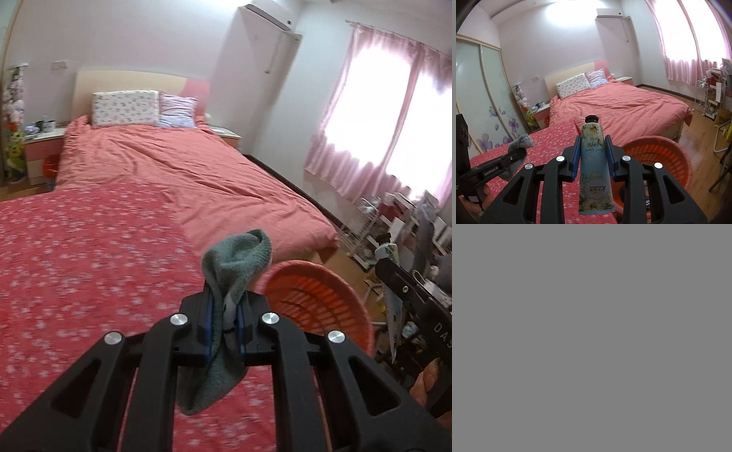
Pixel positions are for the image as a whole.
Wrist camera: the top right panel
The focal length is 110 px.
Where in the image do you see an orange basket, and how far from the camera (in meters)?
(663, 155), 0.303 meters

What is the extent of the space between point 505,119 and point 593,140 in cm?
203.0

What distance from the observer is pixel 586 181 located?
0.079 metres

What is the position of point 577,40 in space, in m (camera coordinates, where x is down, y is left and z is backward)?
(-1.668, 0.378, -2.014)

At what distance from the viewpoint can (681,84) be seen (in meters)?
1.661

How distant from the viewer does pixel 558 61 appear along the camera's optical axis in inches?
81.16

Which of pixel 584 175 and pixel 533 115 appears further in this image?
pixel 533 115

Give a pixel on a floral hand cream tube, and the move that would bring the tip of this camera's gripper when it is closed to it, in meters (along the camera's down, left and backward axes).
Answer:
[594,163], offset (0.010, 0.001, 0.041)

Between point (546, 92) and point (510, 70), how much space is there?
107.1 centimetres

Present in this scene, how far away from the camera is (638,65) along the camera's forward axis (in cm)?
272.2

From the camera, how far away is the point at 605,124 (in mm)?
914

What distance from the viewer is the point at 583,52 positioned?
216.5cm

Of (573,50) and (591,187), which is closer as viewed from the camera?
(591,187)

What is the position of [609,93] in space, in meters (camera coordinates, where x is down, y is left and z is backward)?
(-0.306, -0.238, -1.655)

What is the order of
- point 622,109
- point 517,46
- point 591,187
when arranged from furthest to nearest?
point 517,46, point 622,109, point 591,187

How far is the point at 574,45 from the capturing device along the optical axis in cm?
203.6

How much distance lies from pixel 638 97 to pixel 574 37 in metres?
1.980

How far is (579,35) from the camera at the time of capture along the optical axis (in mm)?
1988

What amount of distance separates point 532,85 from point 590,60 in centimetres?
144.1
